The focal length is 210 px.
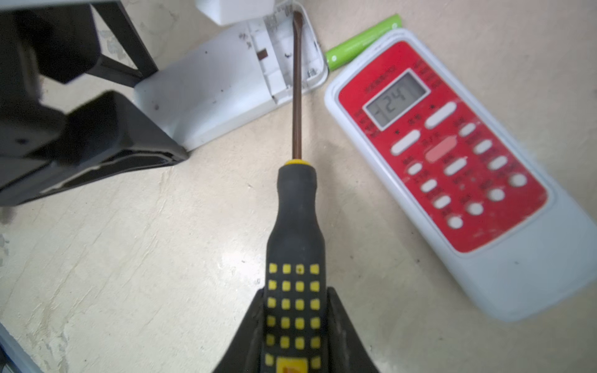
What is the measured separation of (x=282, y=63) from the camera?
134 millimetres

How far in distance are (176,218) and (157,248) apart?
26mm

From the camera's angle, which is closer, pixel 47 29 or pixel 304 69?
pixel 47 29

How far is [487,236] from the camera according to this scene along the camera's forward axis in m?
0.093

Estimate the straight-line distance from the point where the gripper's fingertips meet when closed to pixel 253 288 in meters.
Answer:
0.047

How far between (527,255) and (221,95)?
6.78 inches

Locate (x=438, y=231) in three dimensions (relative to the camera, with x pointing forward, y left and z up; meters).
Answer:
(0.097, -0.066, -0.021)

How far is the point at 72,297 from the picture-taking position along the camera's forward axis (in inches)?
6.67

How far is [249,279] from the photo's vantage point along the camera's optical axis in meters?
0.134

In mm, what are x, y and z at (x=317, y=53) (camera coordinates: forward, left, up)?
(131, -14, 75)

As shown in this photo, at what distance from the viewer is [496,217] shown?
0.092m

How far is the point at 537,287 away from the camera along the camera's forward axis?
0.291ft

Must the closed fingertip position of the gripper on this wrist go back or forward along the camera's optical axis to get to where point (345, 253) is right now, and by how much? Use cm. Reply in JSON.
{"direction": "forward", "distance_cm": 2.7}

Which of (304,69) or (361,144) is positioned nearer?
(361,144)

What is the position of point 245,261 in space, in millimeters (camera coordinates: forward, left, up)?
(135, 32, -47)

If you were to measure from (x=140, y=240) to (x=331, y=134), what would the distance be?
15.6 cm

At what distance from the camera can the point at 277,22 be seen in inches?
5.35

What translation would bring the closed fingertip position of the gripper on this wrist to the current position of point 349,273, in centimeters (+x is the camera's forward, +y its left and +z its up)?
(2.6, -3.2, 0.3)

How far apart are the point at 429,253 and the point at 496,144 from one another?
0.057 metres

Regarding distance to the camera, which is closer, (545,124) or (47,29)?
(47,29)

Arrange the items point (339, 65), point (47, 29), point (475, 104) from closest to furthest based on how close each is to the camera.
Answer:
point (47, 29) → point (475, 104) → point (339, 65)

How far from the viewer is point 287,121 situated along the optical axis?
0.135m

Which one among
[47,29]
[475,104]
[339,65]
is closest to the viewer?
[47,29]

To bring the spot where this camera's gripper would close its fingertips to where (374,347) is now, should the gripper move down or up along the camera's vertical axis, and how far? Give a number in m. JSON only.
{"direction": "down", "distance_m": 0.033}

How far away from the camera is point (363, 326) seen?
0.116m

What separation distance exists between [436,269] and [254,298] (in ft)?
0.311

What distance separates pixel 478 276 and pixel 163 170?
7.69 inches
